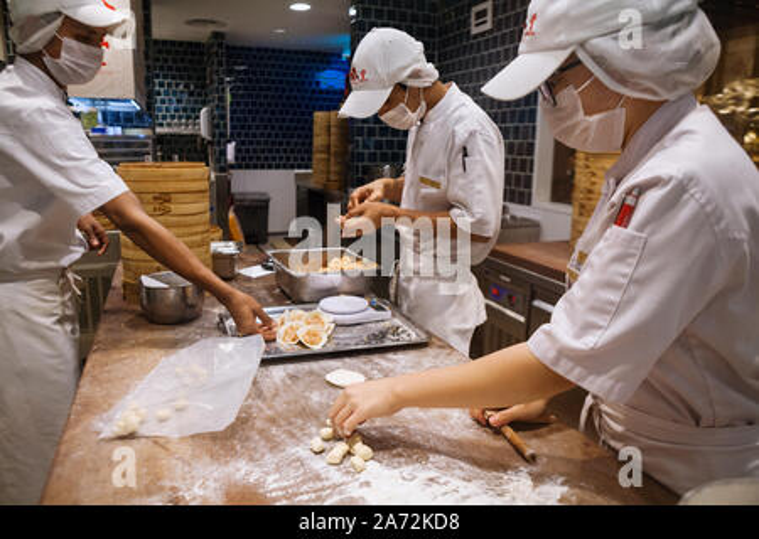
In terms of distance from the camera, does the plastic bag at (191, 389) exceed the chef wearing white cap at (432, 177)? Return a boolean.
False
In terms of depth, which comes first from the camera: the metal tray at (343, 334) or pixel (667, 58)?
pixel (667, 58)
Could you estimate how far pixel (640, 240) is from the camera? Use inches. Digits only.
44.2
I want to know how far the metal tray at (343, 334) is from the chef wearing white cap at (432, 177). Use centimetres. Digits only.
69.6
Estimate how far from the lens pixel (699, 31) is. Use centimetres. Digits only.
116.9
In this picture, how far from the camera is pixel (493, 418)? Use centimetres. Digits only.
137.6
